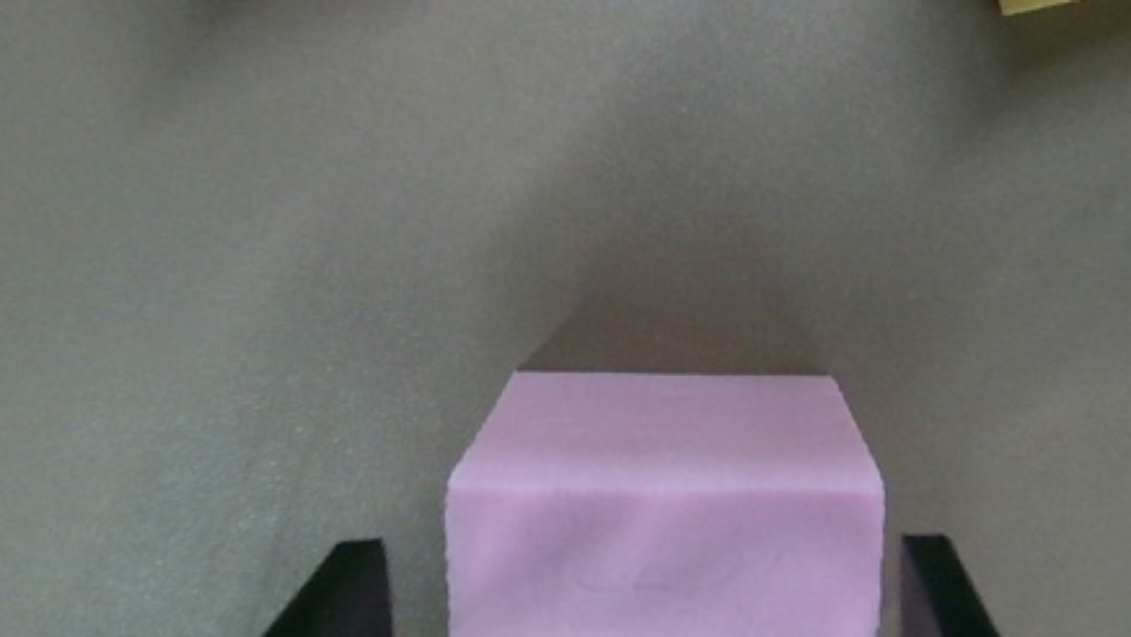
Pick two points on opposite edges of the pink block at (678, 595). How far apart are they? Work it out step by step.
Actual span ≈ 6.0 cm
Opposite edges: (451, 595), (878, 595)
Span in pixels = 878 - 451 = 427 px
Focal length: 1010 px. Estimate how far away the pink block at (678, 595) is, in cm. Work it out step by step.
Distance = focal length × actual span / span in pixels = 1010 × 6.0 / 427 = 14.2 cm
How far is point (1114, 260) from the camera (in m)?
0.193
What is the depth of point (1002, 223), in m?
0.192
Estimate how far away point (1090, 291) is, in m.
0.194
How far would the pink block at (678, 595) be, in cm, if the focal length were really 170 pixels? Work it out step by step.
Distance = focal length × actual span / span in pixels = 170 × 6.0 / 427 = 2.4 cm
